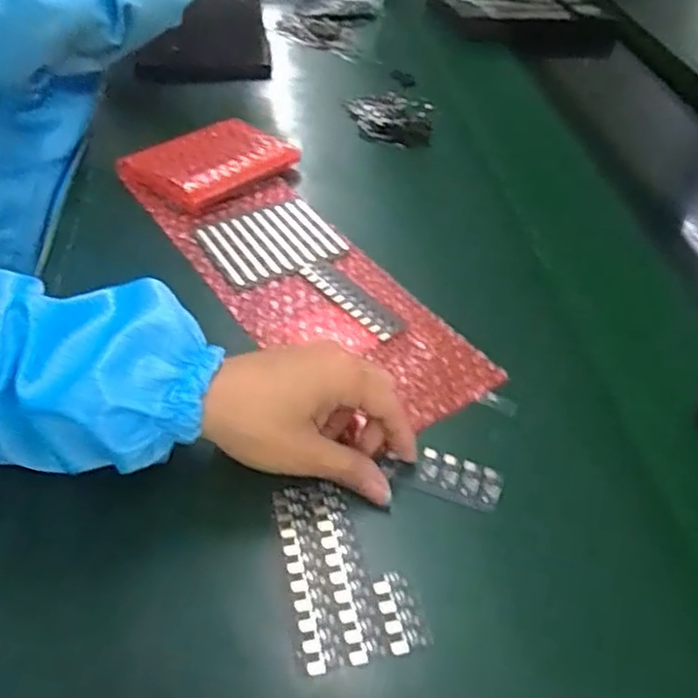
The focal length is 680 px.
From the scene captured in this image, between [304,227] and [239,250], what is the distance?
0.06 m

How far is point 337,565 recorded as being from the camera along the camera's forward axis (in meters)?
0.35

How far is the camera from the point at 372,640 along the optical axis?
0.32 meters

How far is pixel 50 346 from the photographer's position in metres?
0.34

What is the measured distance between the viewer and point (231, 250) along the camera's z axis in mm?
525

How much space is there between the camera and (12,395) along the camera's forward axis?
0.32 meters

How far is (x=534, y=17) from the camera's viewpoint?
0.94 meters

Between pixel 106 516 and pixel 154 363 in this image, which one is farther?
pixel 106 516

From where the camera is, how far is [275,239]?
535mm

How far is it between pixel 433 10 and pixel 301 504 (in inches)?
33.85

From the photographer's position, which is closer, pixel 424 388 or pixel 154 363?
pixel 154 363

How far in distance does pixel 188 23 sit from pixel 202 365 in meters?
0.63

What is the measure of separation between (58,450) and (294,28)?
69.9 cm

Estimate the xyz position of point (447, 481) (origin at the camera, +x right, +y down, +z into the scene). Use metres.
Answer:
(0.056, 0.075, 0.385)

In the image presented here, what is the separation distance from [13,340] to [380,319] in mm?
233

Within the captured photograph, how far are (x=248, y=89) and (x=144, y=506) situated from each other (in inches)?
20.70

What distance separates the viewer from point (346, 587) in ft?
1.11

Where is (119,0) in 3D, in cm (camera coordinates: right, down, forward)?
(-19.8, -30.1, 59.0)

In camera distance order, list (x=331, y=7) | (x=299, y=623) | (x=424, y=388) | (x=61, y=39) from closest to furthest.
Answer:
(x=299, y=623)
(x=424, y=388)
(x=61, y=39)
(x=331, y=7)

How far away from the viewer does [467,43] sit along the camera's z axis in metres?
0.92

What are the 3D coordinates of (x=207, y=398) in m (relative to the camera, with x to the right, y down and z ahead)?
(-0.070, 0.024, 0.338)

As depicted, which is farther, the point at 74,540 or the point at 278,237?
the point at 278,237

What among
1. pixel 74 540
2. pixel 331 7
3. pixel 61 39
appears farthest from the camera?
pixel 331 7
